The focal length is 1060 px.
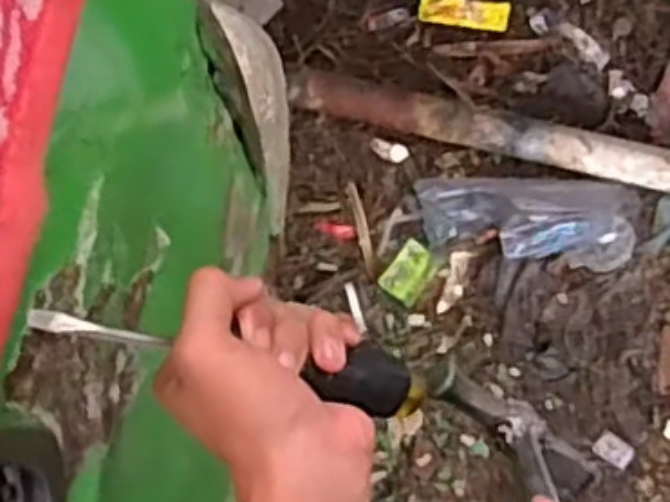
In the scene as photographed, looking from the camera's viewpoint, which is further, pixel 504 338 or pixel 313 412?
pixel 504 338

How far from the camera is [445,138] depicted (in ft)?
4.552

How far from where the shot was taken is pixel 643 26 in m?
1.429

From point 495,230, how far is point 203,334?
104.0cm

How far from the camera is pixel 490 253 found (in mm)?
1429

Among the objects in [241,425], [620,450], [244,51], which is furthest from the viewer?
[620,450]

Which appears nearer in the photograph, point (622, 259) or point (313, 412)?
point (313, 412)

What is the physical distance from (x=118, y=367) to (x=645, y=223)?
1.030 m

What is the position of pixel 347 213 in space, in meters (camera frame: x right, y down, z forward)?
(0.017, -0.050, 1.444)

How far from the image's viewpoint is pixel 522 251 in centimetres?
139.9

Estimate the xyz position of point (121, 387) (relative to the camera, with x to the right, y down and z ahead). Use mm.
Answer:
(-102, 65, 519)

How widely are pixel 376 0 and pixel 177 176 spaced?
3.216 feet

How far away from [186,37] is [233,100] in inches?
3.91

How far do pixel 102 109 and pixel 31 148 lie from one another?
0.068m

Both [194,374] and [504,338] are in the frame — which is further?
[504,338]

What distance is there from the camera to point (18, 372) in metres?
0.425

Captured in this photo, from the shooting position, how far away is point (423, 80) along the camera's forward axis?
1.456 m

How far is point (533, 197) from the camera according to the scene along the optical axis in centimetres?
140.6

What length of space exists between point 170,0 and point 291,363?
19.0 centimetres

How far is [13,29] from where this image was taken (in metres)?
0.364

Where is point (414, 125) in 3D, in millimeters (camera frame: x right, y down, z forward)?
(105, -165, 1392)

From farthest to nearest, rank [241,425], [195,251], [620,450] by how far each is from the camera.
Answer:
[620,450]
[195,251]
[241,425]

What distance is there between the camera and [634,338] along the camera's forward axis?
1.394 metres
